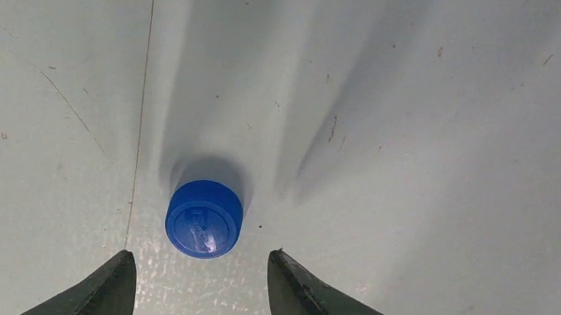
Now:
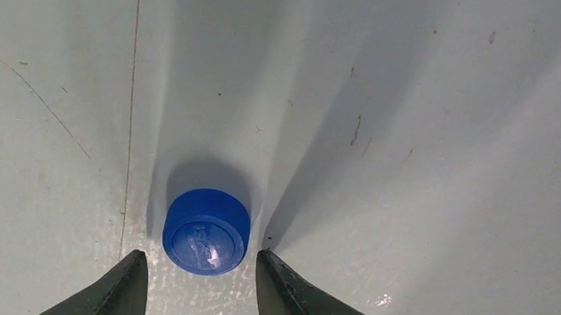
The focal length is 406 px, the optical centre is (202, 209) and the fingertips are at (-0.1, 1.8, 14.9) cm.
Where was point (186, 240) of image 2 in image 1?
[186, 224]
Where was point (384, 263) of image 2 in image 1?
[362, 251]
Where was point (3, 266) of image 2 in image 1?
[18, 254]
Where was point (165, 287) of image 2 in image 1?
[165, 274]
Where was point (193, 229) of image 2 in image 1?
[192, 213]
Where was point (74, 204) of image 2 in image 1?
[87, 194]
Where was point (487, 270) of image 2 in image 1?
[453, 258]
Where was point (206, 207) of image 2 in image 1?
[205, 194]
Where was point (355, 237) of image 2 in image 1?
[335, 226]
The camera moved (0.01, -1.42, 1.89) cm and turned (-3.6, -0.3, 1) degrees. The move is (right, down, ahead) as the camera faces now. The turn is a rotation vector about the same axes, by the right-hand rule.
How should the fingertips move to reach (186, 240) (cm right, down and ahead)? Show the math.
Same point in image 1: (186, 224)
Lens distortion: small
Without the rotation = (186, 224) rotated by (3.6, 0.3, -1) degrees = (188, 199)
Parallax in y = 199 - 240 = -41 px
Pixels from centre = 199 - 209 = -10 px
Depth = (focal length · move down - pixels from centre · move ahead) / parallax = (406 · (-1.42) - (-10) · 1.89) / (-41) = (-576.52 - (-18.9)) / (-41) = -557.62 / (-41) = 13.6 cm
Right of the camera = (x - centre x) · depth / focal length = (186 - 202) · 13.6 / 406 = -0.5 cm
Down from the camera = (y - centre y) · depth / focal length = (240 - 209) · 13.6 / 406 = 1.0 cm
Offset = (right, down, depth) - fingertips = (-0.5, 1.0, 13.6) - (-0.1, 1.8, 14.9) = (-0.4, -0.8, -1.3) cm
Between the fingers? maybe
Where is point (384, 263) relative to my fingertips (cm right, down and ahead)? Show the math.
Same point in image 1: (362, 251)
Lens distortion: small
Without the rotation = (362, 251) rotated by (3.6, 0.3, -1) degrees = (364, 223)
Parallax in y = 223 - 263 = -40 px
Pixels from centre = 223 - 209 = 14 px
Depth = (focal length · move down - pixels from centre · move ahead) / parallax = (406 · (-1.42) - 14 · 1.89) / (-40) = (-576.52 - 26.46) / (-40) = -602.98 / (-40) = 15.1 cm
Right of the camera = (x - centre x) · depth / focal length = (384 - 202) · 15.1 / 406 = 6.8 cm
Down from the camera = (y - centre y) · depth / focal length = (263 - 209) · 15.1 / 406 = 2.0 cm
Offset = (right, down, depth) - fingertips = (6.8, 2.0, 15.1) - (-0.1, 1.8, 14.9) = (6.9, 0.2, 0.2) cm
Between the fingers? no
